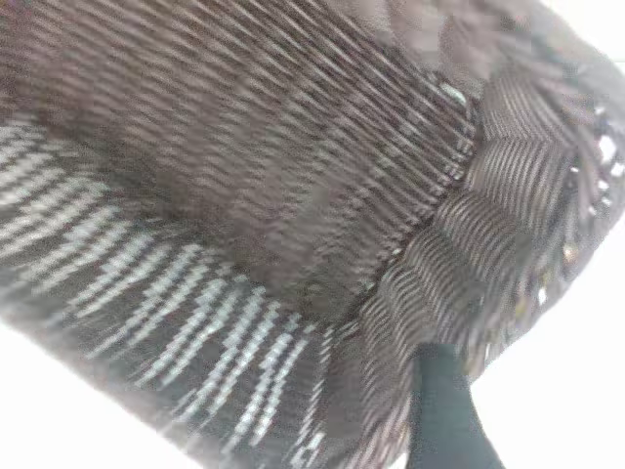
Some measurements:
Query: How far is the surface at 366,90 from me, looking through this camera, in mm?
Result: 272
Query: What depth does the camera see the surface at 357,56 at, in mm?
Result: 269
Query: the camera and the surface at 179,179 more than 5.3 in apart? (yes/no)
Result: yes
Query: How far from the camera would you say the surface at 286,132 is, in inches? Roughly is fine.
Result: 11
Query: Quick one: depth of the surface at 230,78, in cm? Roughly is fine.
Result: 28
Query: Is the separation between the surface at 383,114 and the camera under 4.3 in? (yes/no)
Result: no
